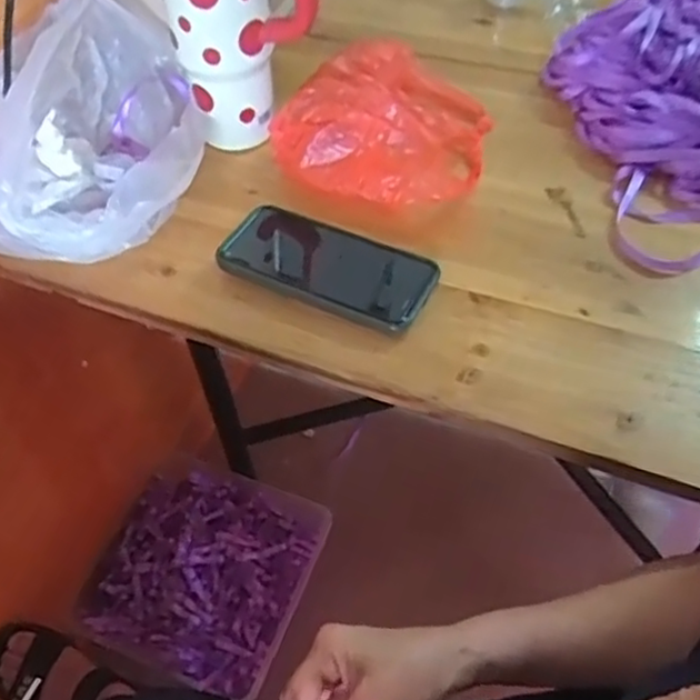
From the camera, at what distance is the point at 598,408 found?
493 mm

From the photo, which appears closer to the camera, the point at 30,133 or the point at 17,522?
the point at 30,133

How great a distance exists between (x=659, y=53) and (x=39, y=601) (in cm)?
91.4

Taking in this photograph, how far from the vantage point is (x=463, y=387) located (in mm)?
505

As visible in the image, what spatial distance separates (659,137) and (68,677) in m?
0.858

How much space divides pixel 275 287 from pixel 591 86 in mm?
345

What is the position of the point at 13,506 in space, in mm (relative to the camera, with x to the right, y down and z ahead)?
(-396, 184, 845)

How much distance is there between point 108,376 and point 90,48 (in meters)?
0.417

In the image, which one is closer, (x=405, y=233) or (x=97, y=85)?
(x=405, y=233)

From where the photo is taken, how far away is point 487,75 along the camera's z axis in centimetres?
72.7

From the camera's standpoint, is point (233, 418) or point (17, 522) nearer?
point (17, 522)

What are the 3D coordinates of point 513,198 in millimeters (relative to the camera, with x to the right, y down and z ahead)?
(136, -126, 615)

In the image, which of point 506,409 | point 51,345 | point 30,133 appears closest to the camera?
point 506,409

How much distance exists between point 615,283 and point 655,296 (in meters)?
0.030

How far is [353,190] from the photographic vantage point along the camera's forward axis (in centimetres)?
60.5

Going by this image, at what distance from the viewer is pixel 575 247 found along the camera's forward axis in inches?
22.95

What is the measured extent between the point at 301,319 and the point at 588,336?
209 millimetres

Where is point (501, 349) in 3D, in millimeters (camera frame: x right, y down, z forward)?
(108, 0, 524)

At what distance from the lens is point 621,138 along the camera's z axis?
627 millimetres

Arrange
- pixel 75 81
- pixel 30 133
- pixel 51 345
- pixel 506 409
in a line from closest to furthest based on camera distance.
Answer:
pixel 506 409, pixel 30 133, pixel 75 81, pixel 51 345

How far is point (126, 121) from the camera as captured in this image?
0.653 meters

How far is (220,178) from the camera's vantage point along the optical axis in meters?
0.658

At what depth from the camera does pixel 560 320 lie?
54.0 cm
